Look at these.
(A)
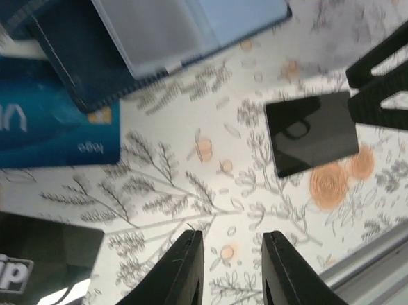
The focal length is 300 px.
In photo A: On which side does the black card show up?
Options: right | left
right
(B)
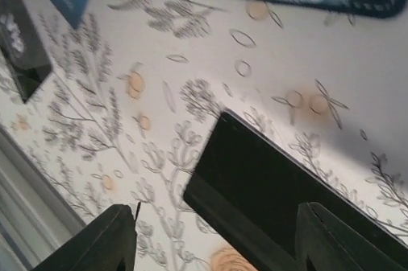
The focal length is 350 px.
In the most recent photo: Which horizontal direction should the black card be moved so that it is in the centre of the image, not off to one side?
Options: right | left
right
